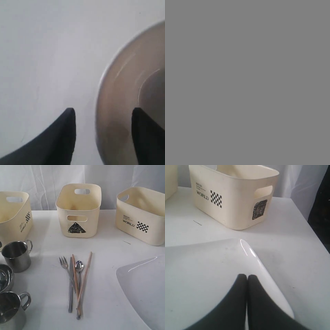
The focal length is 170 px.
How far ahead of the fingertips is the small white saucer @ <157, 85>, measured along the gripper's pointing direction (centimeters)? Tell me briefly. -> That'd be 3.2 cm.
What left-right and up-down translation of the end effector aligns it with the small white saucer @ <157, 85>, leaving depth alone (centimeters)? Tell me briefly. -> You'd go 4.6 cm right and 1.2 cm up.
